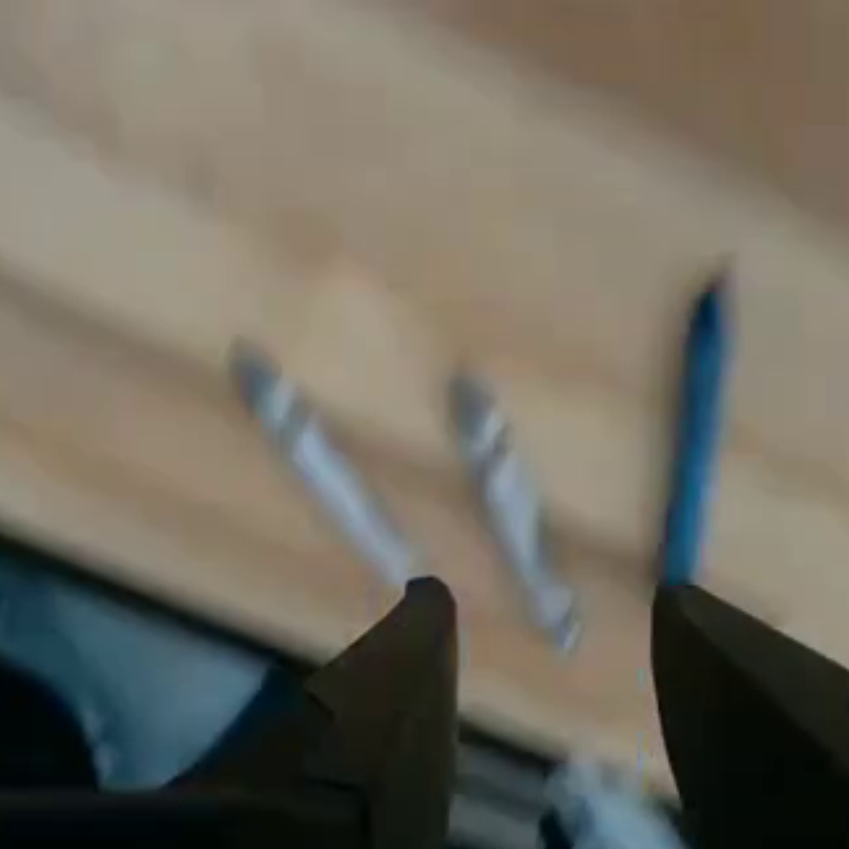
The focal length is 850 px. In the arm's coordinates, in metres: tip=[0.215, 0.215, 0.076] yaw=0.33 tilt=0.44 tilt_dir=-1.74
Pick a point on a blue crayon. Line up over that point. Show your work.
Blue crayon: pixel (711, 325)
Spot straight below the gripper: (633, 291)
Error right in the image ≈ 0.016 m
Error up in the image ≈ -0.006 m
Image right, in the arm's axes = (cos(yaw), sin(yaw)) = (cos(0.33), sin(0.33)) = (0.946, 0.324)
Image up, in the arm's axes = (-sin(yaw), cos(yaw)) = (-0.324, 0.946)
Move = error right * image right + error up * image up = 0.016 * (0.946, 0.324) + (-0.006) * (-0.324, 0.946) = (0.017, 0.000) m
New position = tip + move = (0.215, 0.215) + (0.017, 0.000) = (0.232, 0.215) m
Distance to move = sqrt(0.017^2 + 0.000^2) = 0.017 m
Lined up to begin with (within 0.02 m)? 0.017 < 0.02, so yes
